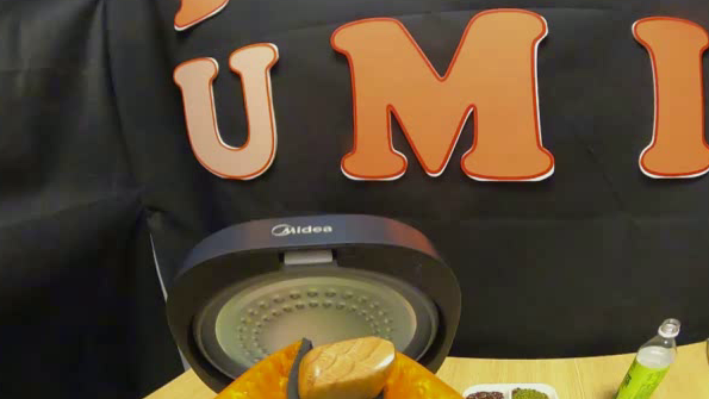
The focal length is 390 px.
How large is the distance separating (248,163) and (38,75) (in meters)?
0.613

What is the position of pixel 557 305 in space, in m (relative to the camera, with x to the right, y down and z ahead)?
(0.372, 0.225, 0.608)

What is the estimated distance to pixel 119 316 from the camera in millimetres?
874

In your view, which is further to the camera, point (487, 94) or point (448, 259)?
point (448, 259)

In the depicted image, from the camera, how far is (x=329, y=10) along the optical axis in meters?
0.634

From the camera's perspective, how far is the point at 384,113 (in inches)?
25.38

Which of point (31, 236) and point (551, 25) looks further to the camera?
point (31, 236)

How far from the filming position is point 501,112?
22.48 inches

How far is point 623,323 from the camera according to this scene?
561mm

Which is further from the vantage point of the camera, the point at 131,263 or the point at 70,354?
the point at 131,263

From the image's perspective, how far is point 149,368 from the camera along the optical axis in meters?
1.001

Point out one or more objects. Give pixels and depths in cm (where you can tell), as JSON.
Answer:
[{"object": "rice cooker", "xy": [313, 270], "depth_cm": 25.8}, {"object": "wooden spoon", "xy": [346, 384], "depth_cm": 10.5}, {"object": "green bottle", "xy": [641, 379]}]

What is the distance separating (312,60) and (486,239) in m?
0.487

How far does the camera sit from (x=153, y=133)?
3.027 ft

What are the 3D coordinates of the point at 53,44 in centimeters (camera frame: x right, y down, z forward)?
(-77.7, -44.1, 68.0)

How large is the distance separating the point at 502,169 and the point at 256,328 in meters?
0.472

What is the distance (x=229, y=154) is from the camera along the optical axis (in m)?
0.823

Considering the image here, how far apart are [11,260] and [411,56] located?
37.07 inches
